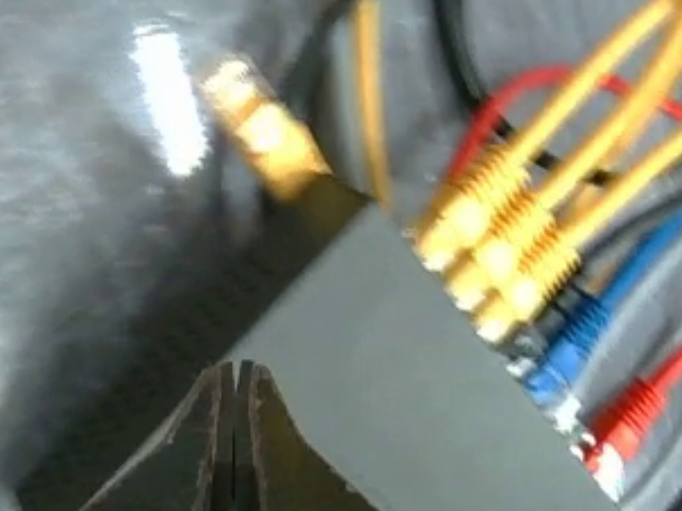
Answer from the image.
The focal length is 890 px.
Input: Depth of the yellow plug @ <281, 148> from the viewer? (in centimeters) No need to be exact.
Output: The depth is 20 cm.
